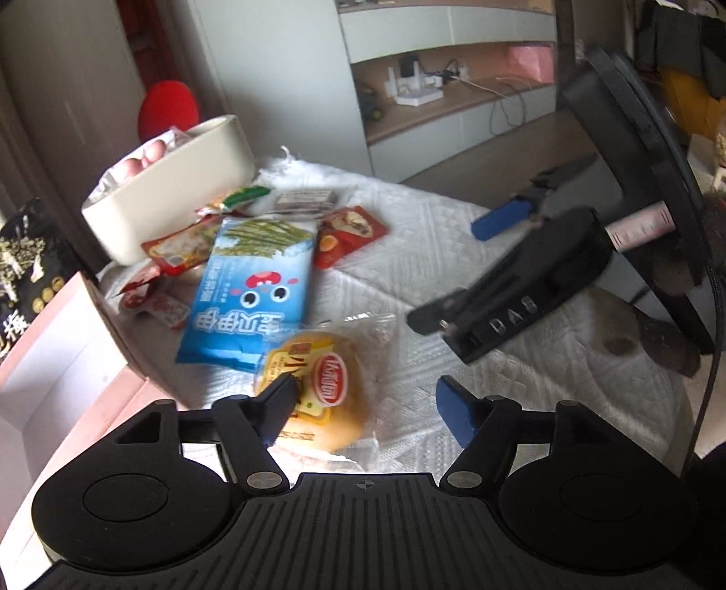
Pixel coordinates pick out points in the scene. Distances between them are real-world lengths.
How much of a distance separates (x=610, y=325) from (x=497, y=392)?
93 mm

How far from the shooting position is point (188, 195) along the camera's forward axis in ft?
1.20

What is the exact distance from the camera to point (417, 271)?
250mm

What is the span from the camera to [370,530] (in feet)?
0.15

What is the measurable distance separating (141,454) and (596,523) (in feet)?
0.31

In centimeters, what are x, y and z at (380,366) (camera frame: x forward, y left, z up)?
(20.0, -1.0, -4.0)

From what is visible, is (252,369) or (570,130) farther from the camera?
(570,130)

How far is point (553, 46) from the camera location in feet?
4.91

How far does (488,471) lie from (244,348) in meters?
0.18

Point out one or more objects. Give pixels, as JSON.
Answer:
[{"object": "clear wrapper", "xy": [327, 386]}]

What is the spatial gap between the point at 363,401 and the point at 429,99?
162.5cm

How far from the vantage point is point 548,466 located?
0.06m

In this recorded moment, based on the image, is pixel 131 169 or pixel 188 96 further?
pixel 188 96

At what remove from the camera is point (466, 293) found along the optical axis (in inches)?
5.96

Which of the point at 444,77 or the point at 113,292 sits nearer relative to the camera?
the point at 113,292

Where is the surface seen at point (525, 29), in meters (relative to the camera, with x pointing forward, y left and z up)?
(1.290, -0.911, 1.525)

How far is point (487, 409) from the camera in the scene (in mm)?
96

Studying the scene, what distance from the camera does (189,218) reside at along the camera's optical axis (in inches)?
14.93
